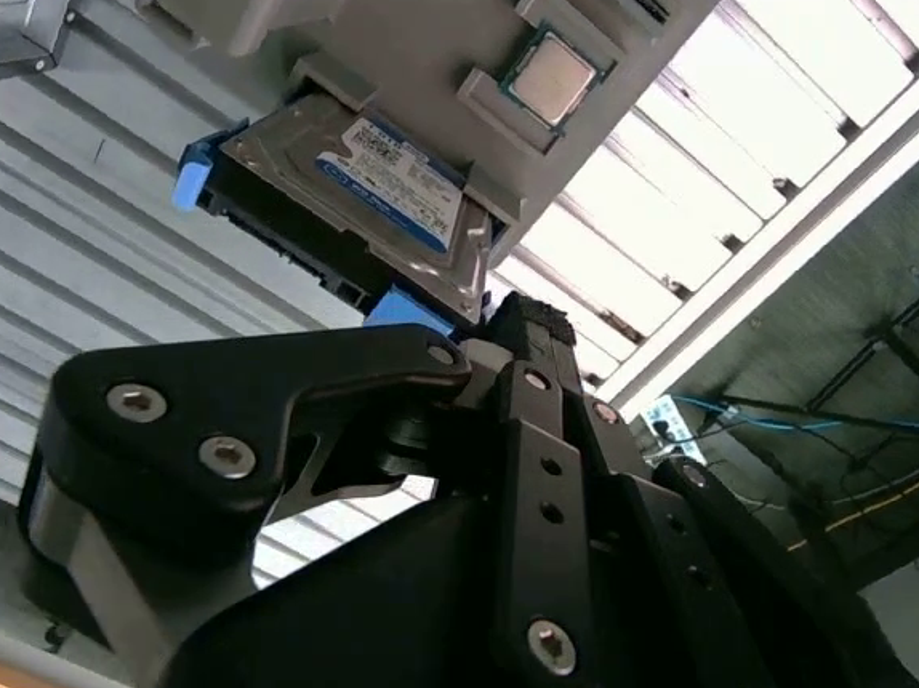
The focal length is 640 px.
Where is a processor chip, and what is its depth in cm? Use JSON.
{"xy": [553, 77], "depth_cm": 30.5}
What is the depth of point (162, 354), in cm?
8.1
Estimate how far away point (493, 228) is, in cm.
32.3
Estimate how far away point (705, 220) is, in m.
0.361
